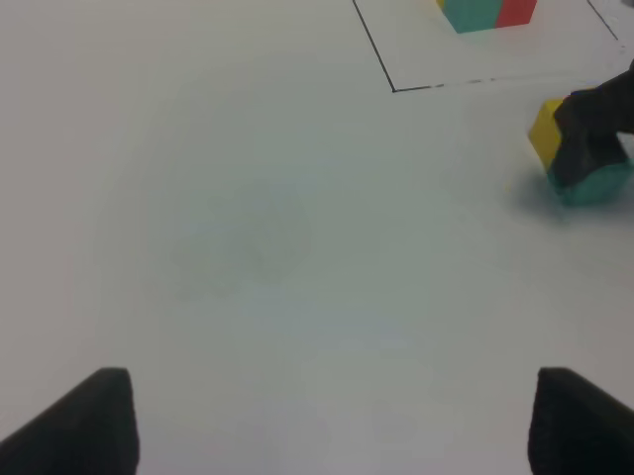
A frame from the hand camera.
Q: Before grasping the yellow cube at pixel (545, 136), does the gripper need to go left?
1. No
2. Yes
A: 1
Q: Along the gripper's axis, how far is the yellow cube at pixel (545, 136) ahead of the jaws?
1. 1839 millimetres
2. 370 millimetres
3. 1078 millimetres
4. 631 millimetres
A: 2
